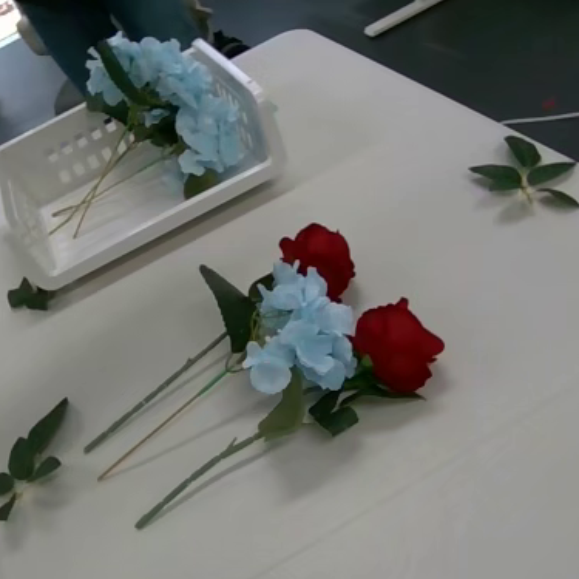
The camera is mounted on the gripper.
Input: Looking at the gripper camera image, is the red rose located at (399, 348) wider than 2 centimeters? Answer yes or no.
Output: Yes
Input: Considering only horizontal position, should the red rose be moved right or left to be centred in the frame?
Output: Left
